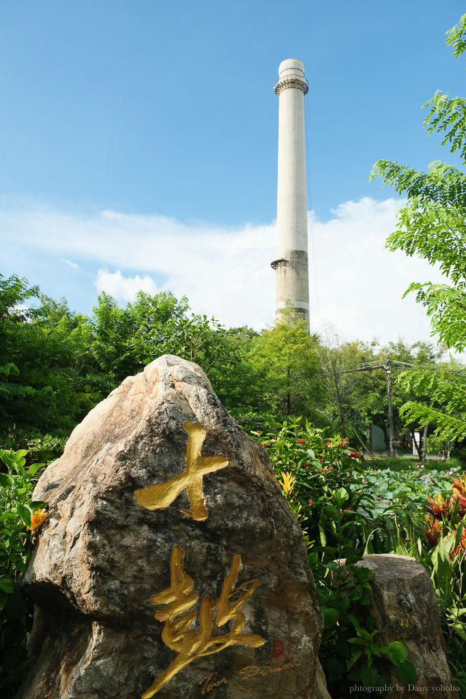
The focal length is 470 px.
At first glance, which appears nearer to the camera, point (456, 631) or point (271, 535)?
point (271, 535)

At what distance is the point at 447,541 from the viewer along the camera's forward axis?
363cm

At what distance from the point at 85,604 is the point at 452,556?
3.04 metres

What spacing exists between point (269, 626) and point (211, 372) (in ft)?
25.1

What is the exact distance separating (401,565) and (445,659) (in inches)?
20.3

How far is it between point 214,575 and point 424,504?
3.46 meters

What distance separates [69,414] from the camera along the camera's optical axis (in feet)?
33.3

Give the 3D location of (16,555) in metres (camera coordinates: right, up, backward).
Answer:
(-0.95, -0.91, -2.08)

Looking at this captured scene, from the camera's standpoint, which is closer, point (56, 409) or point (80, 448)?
point (80, 448)

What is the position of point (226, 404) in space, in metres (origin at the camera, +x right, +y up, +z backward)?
(-0.15, -1.17, -10.09)

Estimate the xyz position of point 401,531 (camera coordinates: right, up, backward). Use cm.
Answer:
(142, -154, -400)

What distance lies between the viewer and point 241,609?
1828mm

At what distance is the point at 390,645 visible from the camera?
2529 millimetres

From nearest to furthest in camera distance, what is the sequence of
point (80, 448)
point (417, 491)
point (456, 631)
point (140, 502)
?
point (140, 502) < point (80, 448) < point (456, 631) < point (417, 491)

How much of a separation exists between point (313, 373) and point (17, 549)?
1528 cm

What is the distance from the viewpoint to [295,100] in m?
27.7

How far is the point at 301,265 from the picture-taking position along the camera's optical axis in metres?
26.7

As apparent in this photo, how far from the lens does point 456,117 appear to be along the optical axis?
6.02 meters

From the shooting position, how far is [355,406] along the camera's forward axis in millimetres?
23422

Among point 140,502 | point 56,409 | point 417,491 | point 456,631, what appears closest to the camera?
point 140,502

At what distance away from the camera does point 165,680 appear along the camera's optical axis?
174cm

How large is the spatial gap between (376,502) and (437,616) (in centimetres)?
177

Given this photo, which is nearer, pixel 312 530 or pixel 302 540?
pixel 302 540
